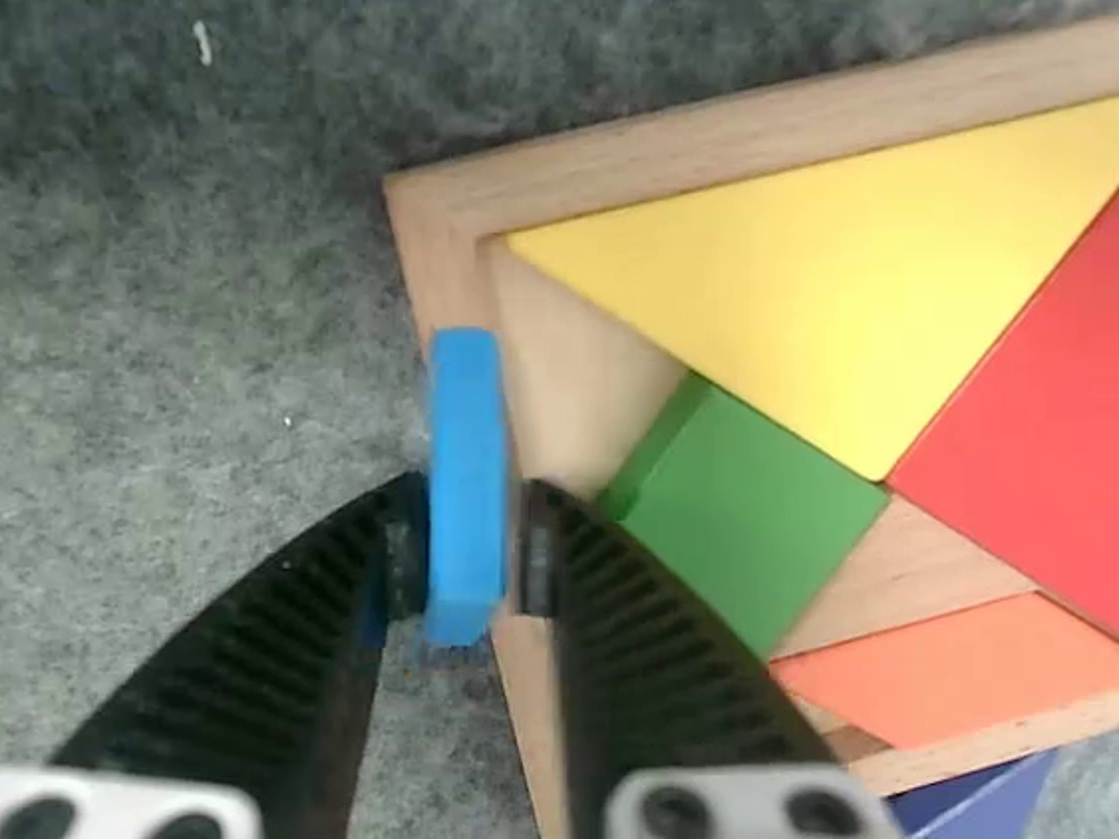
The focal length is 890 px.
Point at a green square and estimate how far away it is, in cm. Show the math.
Position in the image: (742, 511)
Opposite edges: (648, 437), (829, 577)
Size in the image = √((829 - 648)² + (577 - 437)²) = 229 px
Actual size ≈ 3.6 cm
Depth = focal length · actual size / size in the image = 890 · 3.6 / 229 = 14.0 cm
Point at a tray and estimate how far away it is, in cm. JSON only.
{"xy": [446, 213], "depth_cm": 11.5}
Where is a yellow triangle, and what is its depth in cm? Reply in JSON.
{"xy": [841, 273], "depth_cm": 12.5}
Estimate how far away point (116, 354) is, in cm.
12.2
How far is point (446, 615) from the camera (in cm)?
11.4
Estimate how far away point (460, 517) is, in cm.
11.1
